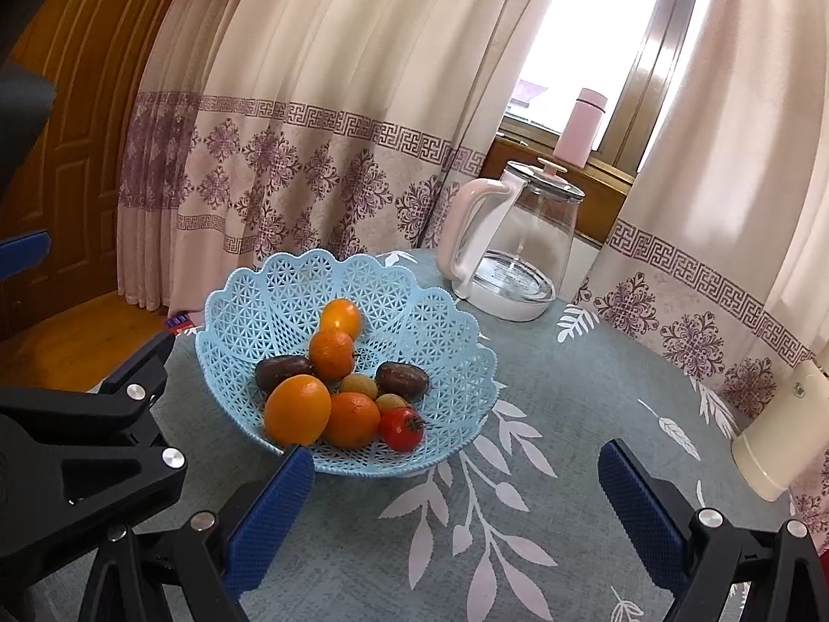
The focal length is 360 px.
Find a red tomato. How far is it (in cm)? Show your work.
Position in the image: (400, 427)
Endpoints: (397, 451), (404, 407)
Size in the image = √((404 - 397)² + (451 - 407)²) = 45 px
Actual size ≈ 2.8 cm
Depth = focal length · actual size / size in the image = 360 · 2.8 / 45 = 22.4 cm
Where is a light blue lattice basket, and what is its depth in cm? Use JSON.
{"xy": [264, 312], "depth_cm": 25.7}
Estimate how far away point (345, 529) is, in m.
0.176
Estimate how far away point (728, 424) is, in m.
0.439
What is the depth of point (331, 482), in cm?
19.8
